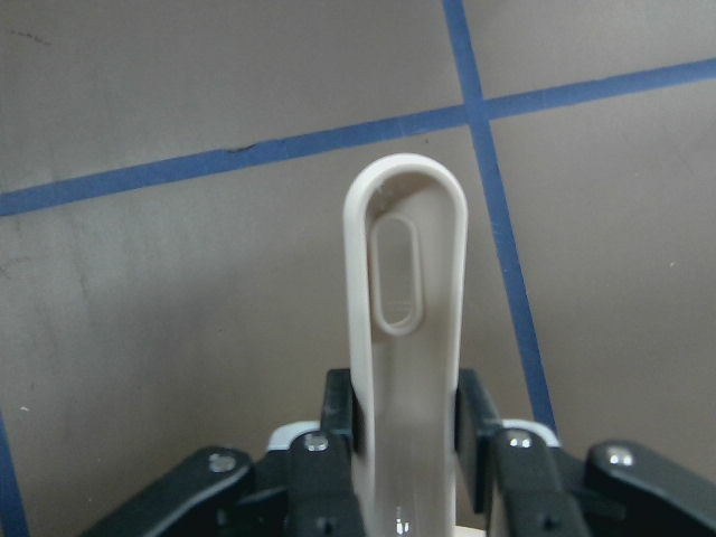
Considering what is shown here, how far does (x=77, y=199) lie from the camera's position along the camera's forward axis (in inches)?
8.87

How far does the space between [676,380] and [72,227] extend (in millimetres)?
288

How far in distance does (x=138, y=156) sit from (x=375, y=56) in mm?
115

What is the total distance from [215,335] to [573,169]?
0.184 m

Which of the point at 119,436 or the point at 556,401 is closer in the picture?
the point at 119,436

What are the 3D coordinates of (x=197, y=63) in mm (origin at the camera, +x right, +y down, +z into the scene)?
(-75, -91, 232)

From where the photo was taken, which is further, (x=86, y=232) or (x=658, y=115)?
(x=658, y=115)

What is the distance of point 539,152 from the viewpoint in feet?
0.816

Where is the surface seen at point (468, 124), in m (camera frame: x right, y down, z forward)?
(0.047, -0.067, 0.245)

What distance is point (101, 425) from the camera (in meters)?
0.224

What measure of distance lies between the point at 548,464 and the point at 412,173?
72mm

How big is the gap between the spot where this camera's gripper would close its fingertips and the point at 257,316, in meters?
0.096

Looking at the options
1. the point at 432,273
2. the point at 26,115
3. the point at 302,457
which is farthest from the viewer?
the point at 26,115

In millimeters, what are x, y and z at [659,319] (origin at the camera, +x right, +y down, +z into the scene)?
(142, 25, 254)

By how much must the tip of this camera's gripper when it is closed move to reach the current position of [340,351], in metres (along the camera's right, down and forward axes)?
(-0.023, 0.000, 0.077)

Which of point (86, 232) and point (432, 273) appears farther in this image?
point (86, 232)

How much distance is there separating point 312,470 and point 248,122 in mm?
175

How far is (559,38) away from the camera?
0.251 m

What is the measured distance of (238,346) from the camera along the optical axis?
232mm

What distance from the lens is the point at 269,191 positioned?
0.769ft

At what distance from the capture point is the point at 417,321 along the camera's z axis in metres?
0.149

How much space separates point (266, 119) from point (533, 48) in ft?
0.429

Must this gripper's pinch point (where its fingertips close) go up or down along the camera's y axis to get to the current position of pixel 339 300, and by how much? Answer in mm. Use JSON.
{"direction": "up", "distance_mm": 24}

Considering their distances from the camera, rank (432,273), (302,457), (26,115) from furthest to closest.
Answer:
1. (26,115)
2. (432,273)
3. (302,457)

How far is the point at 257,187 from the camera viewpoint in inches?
9.20

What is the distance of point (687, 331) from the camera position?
25.5 centimetres

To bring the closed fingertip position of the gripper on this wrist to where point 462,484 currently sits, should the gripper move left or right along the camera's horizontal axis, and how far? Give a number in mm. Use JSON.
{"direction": "right", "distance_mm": 32}
